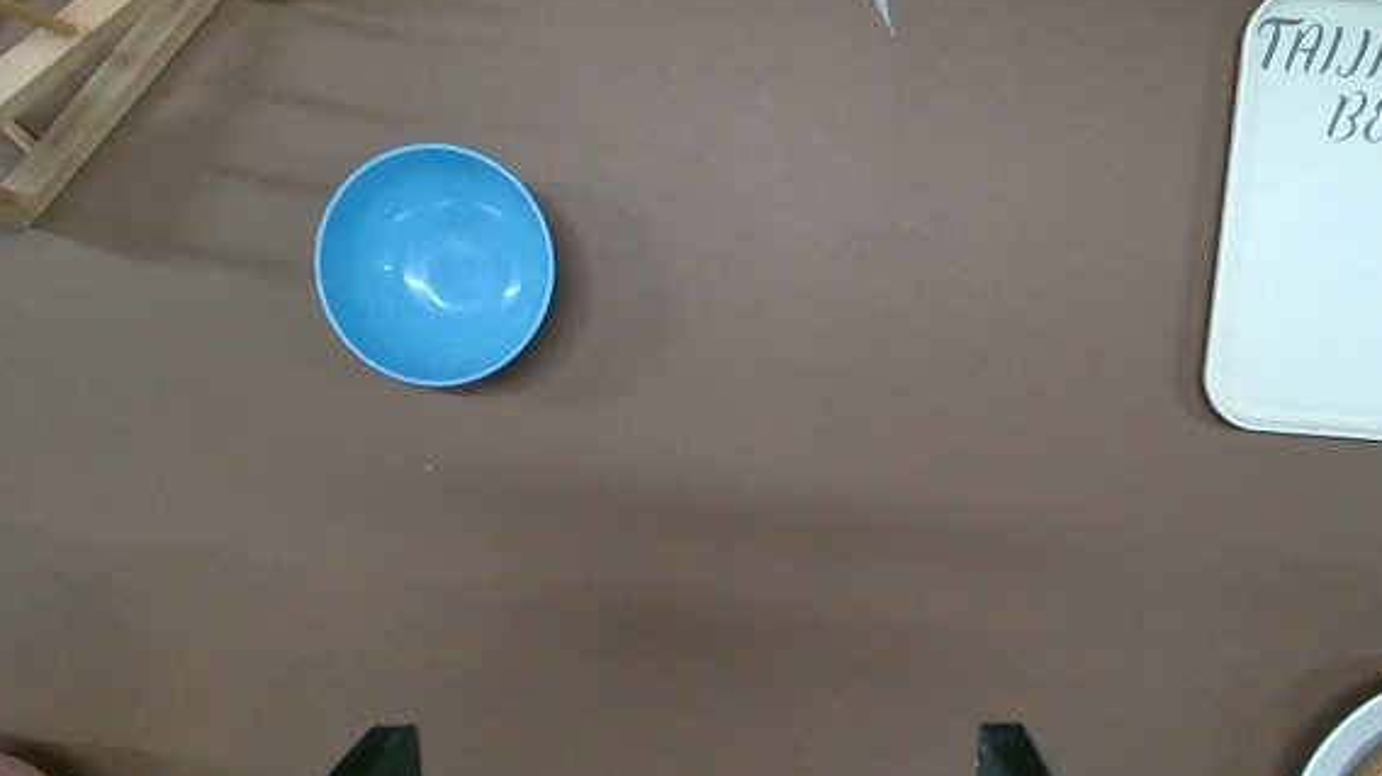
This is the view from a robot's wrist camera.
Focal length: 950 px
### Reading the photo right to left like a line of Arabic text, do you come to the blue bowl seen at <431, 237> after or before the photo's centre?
After

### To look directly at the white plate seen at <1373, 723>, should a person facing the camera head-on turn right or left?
Left

